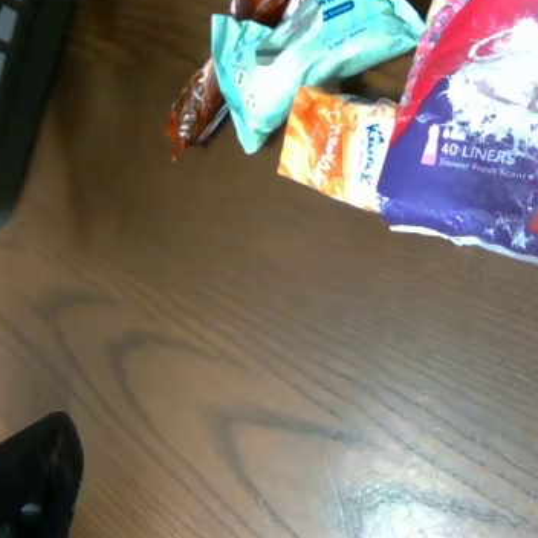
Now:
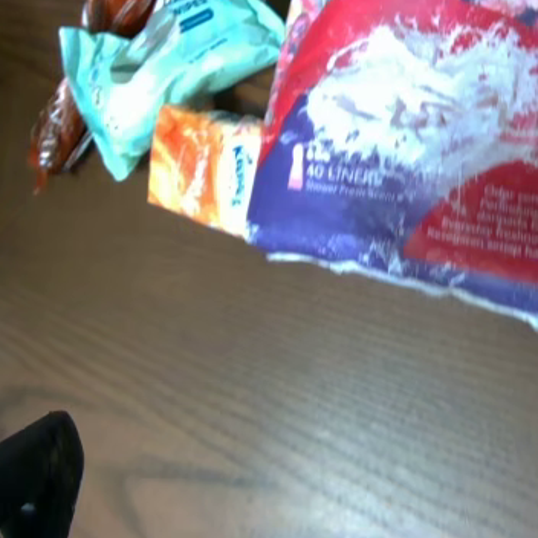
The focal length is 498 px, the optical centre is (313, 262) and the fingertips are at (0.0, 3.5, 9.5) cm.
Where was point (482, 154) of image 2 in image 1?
out of view
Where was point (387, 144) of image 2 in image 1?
[522, 127]
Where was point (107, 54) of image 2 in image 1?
[249, 39]
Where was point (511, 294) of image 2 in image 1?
out of view
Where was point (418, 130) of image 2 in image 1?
out of view
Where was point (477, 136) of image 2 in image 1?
out of view
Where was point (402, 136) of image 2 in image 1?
out of view
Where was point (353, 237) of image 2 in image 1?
[481, 212]
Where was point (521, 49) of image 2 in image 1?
out of view
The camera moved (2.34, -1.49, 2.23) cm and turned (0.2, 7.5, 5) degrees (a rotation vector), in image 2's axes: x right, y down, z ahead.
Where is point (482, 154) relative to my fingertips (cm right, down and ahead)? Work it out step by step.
Same point in image 1: out of view, so can't triangulate
Estimated depth ≈ 15.6 cm
Right of the camera = (x - centre x) * depth / focal length = (482 - 313) * 15.6 / 498 = 5.3 cm
Down from the camera = (y - centre y) * depth / focal length = (154 - 262) * 15.6 / 498 = -3.4 cm
Offset = (right, down, depth) - fingertips = (5.3, -3.4, 15.6) - (0.0, 3.5, 9.5) = (5.3, -6.9, 6.1) cm
Would closing now pinch that exact spot? no
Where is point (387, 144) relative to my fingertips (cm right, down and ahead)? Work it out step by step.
Same point in image 1: (522, 127)
Lens distortion: small
Corrected for the turn = (522, 127) rotated by (-0.2, -7.5, -5) degrees = (437, 120)
Parallax in x = 437 - 387 = 50 px
Pixels from centre = 437 - 313 = 124 px
Depth = (focal length * move right - pixels from centre * move ahead) / parallax = (498 * 2.34 - 124 * 2.23) / 50 = (1165.32 - 276.52) / 50 = 888.8 / 50 = 17.8 cm
Right of the camera = (x - centre x) * depth / focal length = (387 - 313) * 17.8 / 498 = 2.6 cm
Down from the camera = (y - centre y) * depth / focal length = (144 - 262) * 17.8 / 498 = -4.2 cm
Offset = (right, down, depth) - fingertips = (2.6, -4.2, 17.8) - (0.0, 3.5, 9.5) = (2.6, -7.7, 8.3) cm
Would closing now pinch that exact spot? no
